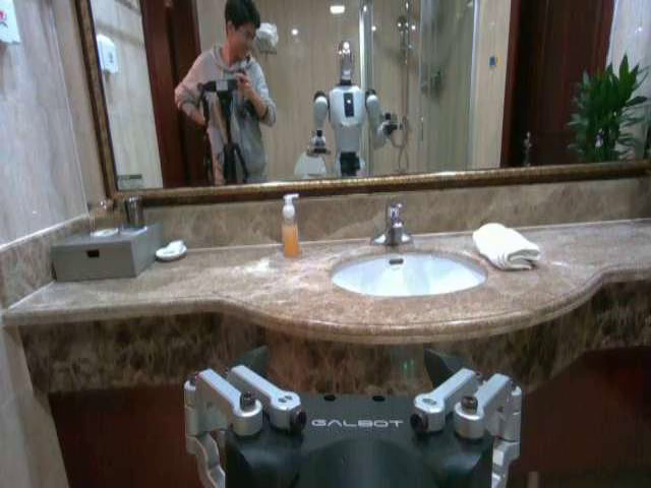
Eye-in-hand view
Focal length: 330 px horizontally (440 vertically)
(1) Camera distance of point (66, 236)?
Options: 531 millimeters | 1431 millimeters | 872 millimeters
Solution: 872 millimeters
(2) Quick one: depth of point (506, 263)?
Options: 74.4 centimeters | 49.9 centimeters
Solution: 74.4 centimeters
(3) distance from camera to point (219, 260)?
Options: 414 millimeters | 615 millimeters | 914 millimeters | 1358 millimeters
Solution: 914 millimeters
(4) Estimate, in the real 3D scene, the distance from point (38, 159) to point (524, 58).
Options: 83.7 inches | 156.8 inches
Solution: 83.7 inches
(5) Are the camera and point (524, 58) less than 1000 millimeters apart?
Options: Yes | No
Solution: No
